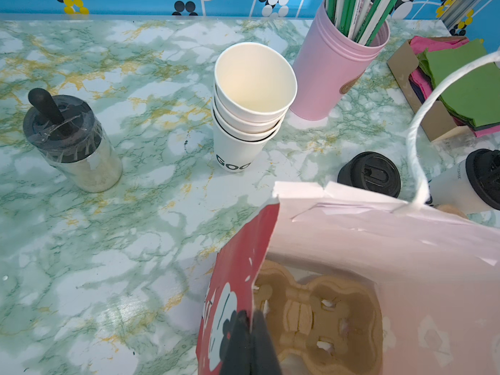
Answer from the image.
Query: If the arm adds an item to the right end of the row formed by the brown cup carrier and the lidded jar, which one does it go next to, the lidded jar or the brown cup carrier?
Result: the brown cup carrier
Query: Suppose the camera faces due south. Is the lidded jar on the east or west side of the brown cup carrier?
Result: east
